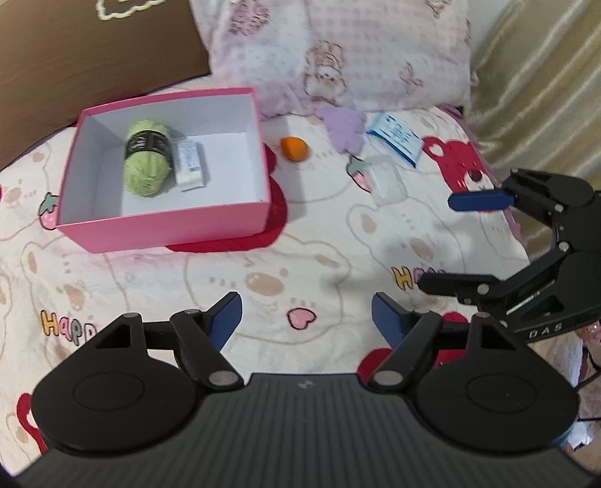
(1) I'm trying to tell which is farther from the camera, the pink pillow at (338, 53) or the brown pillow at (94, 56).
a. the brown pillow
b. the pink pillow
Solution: b. the pink pillow
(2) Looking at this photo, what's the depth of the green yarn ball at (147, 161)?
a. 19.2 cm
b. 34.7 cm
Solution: b. 34.7 cm
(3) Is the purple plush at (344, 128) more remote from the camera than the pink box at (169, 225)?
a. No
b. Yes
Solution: b. Yes
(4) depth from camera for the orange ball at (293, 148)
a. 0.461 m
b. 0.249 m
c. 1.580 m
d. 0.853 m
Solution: a. 0.461 m
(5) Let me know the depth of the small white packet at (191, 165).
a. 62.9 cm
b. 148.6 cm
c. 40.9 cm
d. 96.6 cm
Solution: c. 40.9 cm
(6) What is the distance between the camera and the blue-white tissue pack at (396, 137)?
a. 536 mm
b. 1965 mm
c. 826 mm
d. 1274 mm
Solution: a. 536 mm
